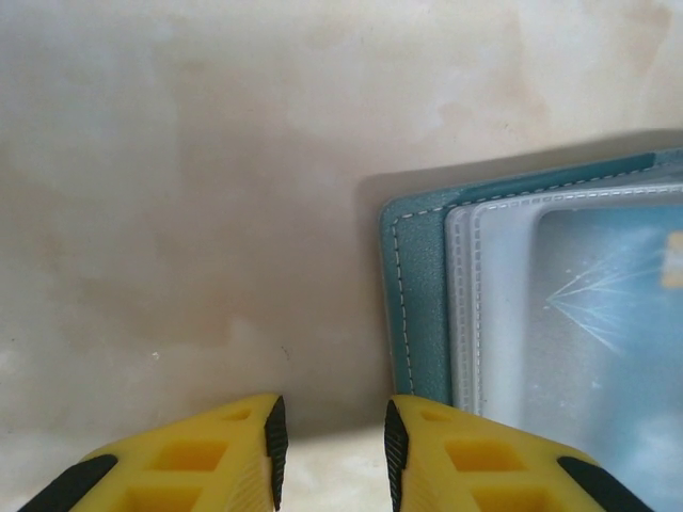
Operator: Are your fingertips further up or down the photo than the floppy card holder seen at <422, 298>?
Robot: down
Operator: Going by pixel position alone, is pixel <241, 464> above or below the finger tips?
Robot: below
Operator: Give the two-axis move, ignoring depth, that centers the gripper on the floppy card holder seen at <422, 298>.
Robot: 1.7 centimetres right; 2.7 centimetres up
